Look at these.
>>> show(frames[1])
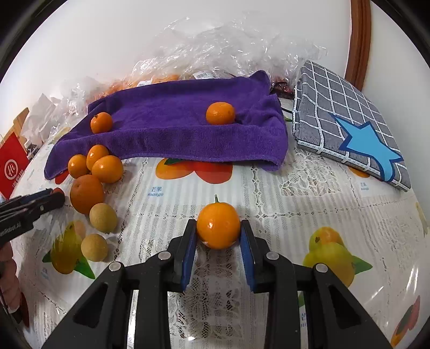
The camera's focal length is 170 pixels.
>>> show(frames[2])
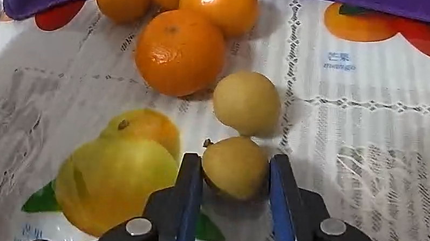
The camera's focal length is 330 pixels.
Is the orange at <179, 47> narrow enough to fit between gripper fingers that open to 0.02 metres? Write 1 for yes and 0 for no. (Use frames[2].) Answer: 0
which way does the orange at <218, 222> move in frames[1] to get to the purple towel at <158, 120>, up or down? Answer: Up
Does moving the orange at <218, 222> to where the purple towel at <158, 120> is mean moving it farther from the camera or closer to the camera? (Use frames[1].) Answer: Farther
